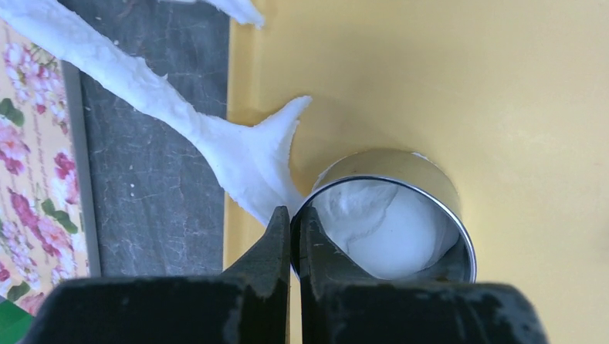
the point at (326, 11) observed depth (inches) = 5.3
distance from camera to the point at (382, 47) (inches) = 5.2
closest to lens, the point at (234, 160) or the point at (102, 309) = point at (102, 309)
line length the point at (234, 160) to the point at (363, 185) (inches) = 2.2
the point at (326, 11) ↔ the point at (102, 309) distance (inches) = 5.2
